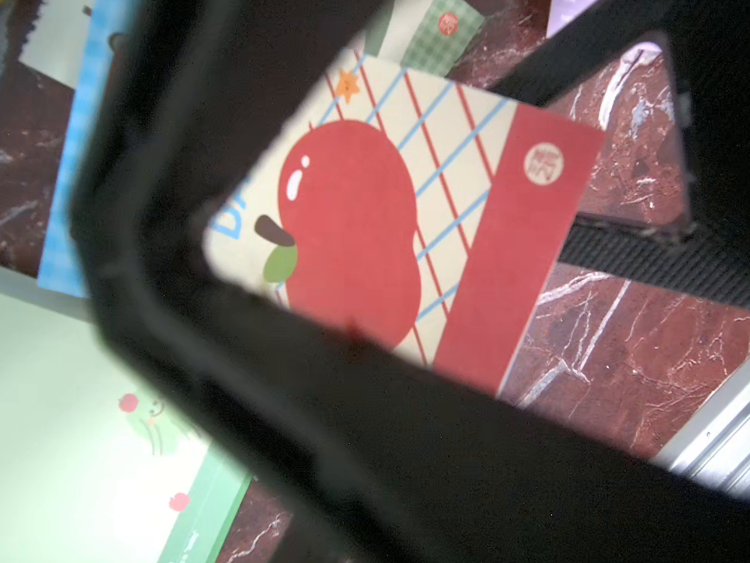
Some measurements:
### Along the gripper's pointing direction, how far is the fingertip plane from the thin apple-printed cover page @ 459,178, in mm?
Something like 21 millimetres.

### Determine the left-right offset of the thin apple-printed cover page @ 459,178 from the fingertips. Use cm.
1.2 centimetres to the right, more or less.

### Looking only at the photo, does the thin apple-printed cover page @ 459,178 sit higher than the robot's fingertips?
Yes.

